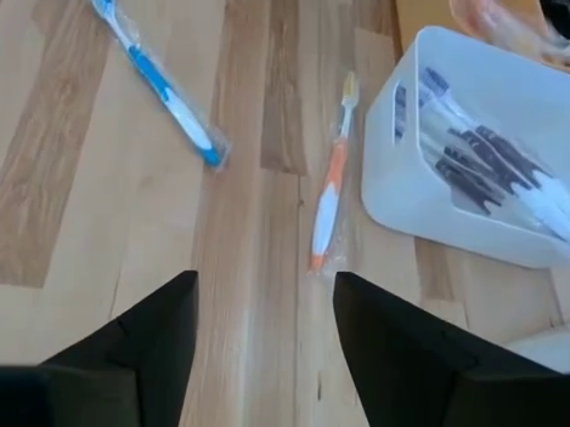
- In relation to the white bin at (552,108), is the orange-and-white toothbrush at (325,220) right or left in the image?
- left
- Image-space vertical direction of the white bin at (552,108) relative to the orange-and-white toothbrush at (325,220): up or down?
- up
